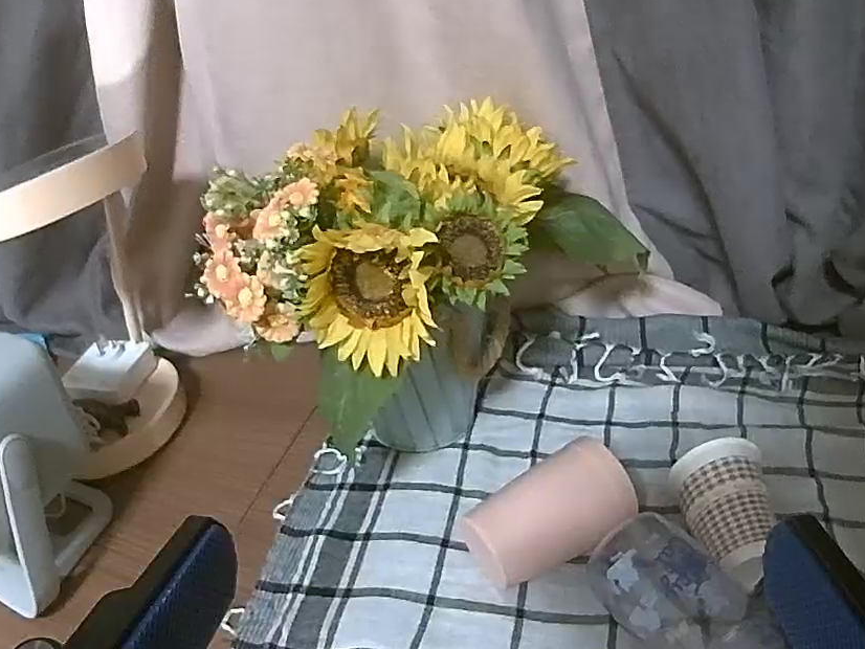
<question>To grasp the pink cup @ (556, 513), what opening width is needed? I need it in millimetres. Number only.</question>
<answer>66</answer>
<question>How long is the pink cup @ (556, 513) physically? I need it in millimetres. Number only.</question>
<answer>111</answer>
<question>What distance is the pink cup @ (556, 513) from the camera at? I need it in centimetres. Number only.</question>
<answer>40.3</answer>
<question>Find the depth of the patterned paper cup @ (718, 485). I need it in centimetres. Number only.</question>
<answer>41.0</answer>
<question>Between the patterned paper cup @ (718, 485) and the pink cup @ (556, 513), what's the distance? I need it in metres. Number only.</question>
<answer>0.112</answer>
